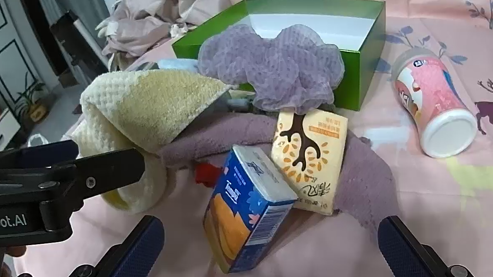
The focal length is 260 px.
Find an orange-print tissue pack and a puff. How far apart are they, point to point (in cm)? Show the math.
Orange-print tissue pack: pixel (311, 162), depth ≈ 17.5 cm
Puff: pixel (274, 67), depth ≈ 16.6 cm
Offset across the image ≈ 6.9 cm
Depth offset = 17.5 − 16.6 = 0.9 cm
Straight-line distance = √(offset across the image² + depth offset²) = √(6.9² + 0.9²) = 7.0 cm
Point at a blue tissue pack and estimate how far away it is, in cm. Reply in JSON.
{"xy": [249, 212], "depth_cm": 13.3}
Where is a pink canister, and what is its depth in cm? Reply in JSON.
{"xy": [436, 108], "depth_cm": 17.9}
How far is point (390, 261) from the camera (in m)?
0.090
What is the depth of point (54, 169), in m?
0.074
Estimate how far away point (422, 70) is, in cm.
20.8
